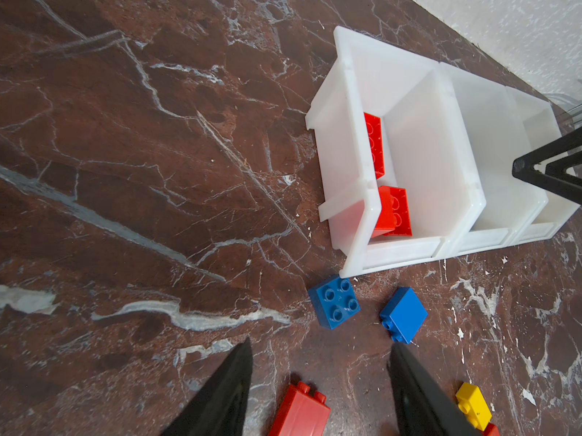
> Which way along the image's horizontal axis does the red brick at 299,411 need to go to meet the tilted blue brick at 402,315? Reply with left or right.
Right.
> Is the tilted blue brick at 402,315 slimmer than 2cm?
No.
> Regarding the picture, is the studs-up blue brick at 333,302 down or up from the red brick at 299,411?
Up.
